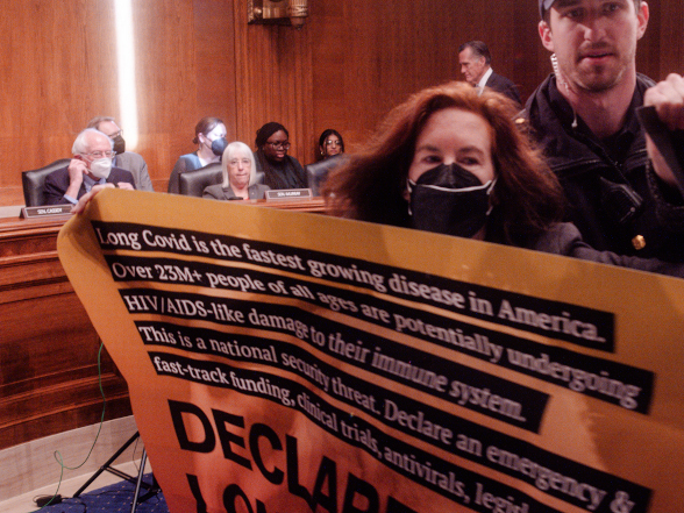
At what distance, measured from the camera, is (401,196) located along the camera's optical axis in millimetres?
1569

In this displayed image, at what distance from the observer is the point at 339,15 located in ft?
29.2

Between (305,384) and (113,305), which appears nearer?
(305,384)

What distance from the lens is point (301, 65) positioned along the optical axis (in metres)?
8.66

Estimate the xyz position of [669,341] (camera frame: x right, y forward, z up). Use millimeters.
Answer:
(239, 746, -62)

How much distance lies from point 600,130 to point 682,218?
1.21 ft

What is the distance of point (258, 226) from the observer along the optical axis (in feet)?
3.79

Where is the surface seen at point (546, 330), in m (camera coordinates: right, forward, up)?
(0.17, 0.84, -0.06)

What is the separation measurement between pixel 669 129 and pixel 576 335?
44 centimetres

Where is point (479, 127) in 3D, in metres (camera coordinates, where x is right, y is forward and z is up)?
(0.20, 1.52, 0.19)

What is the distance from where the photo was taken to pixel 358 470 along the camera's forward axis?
3.49ft

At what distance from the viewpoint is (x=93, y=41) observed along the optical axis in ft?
24.7

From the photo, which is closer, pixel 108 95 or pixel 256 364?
pixel 256 364

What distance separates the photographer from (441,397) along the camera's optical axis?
946 millimetres

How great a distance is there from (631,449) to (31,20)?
698cm

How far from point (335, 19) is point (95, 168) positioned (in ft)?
11.6

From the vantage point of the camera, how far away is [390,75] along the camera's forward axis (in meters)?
9.25

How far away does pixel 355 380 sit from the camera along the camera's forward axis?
1.05m

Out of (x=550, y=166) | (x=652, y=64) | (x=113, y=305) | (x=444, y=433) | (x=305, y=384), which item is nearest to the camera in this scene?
(x=444, y=433)

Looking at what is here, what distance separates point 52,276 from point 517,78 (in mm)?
6555

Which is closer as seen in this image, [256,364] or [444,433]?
[444,433]

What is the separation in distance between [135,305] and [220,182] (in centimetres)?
453

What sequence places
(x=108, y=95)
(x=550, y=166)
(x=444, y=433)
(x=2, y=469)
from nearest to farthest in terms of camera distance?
(x=444, y=433)
(x=550, y=166)
(x=2, y=469)
(x=108, y=95)
